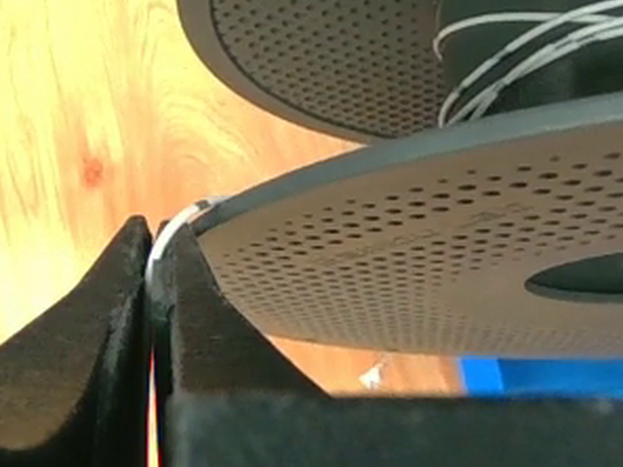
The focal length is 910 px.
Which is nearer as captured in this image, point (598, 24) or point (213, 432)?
point (213, 432)

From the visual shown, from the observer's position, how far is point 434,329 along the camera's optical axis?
0.679ft

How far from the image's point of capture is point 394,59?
211mm

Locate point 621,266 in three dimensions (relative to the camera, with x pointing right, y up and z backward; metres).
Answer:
(0.054, -0.005, -0.170)

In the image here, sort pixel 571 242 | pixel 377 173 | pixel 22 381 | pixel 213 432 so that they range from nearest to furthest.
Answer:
pixel 213 432 → pixel 22 381 → pixel 377 173 → pixel 571 242

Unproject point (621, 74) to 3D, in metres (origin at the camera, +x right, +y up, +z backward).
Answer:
(0.052, 0.027, -0.159)

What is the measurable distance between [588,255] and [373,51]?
74 mm

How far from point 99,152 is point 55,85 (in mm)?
47

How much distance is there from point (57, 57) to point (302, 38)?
1.022 ft

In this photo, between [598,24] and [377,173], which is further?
[598,24]

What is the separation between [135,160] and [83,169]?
0.029 m

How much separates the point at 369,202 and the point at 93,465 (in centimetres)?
8.0

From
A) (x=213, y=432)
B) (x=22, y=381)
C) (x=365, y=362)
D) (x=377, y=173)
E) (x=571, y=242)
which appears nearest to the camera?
(x=213, y=432)

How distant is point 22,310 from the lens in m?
0.458

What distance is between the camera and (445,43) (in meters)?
0.194

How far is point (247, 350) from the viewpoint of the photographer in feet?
0.304

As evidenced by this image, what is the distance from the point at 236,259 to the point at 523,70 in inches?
2.50

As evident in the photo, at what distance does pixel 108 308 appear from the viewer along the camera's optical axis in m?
0.103

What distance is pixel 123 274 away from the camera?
0.115 m

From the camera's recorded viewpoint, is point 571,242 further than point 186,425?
Yes

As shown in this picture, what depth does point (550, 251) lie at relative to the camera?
0.505 feet

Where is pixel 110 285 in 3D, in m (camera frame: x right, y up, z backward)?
(-0.025, -0.006, -0.111)

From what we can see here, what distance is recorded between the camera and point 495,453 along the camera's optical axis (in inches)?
1.37
